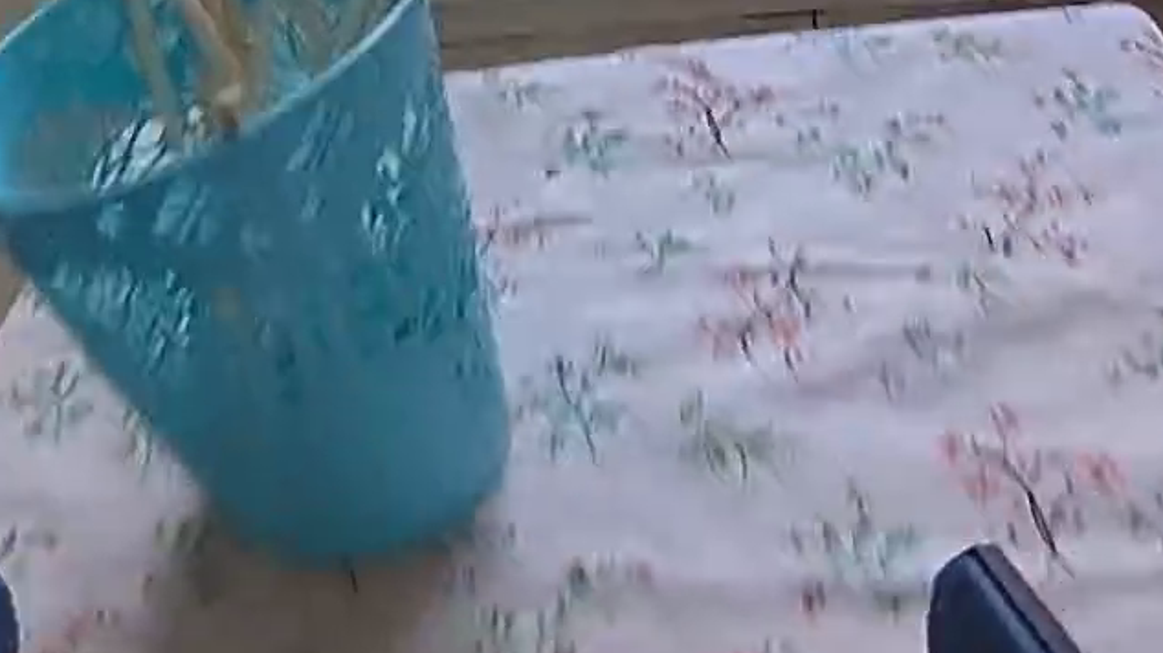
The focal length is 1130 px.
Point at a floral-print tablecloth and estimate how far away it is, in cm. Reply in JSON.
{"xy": [844, 496], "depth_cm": 30.0}
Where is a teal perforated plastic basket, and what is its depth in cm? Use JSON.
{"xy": [239, 221], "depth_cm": 23.3}
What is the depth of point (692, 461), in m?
0.325
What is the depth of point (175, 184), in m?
0.222
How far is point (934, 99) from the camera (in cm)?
41.7
